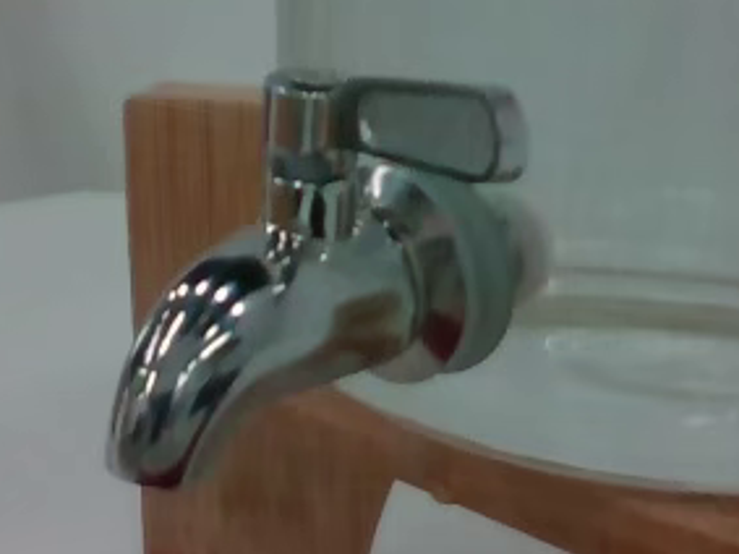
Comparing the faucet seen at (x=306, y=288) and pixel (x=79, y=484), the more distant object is pixel (x=79, y=484).
